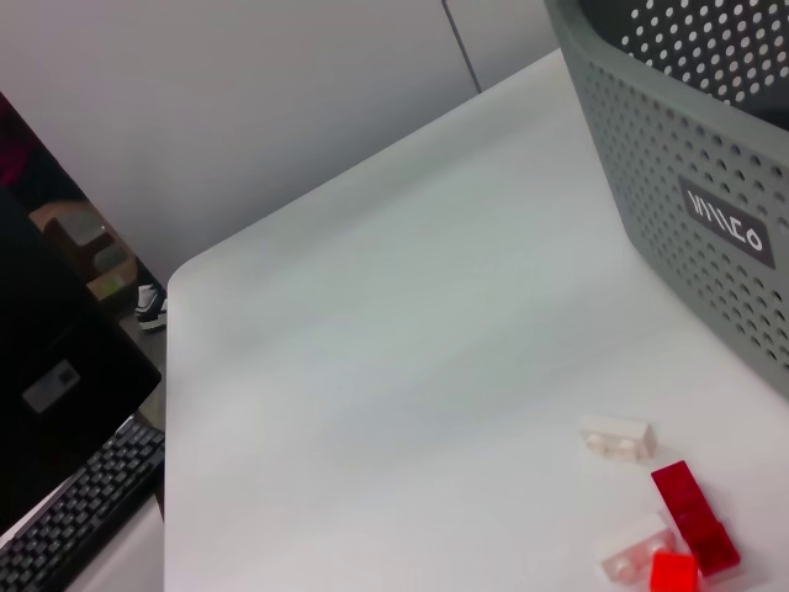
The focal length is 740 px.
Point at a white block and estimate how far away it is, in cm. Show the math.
Position in the image: (623, 554)
Endpoints: (604, 569), (667, 527)
Apparent size = sqrt((667 - 604)^2 + (569 - 527)^2) = 76 px
True size: about 3.1 cm
Depth = focal length * true size / apparent size = 740 * 3.1 / 76 = 30.2 cm
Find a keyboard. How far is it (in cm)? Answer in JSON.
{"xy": [51, 549], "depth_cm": 76.4}
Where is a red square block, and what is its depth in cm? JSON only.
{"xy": [674, 572], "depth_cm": 28.7}
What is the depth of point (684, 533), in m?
0.298
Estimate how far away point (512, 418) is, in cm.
39.3
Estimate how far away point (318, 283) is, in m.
0.583
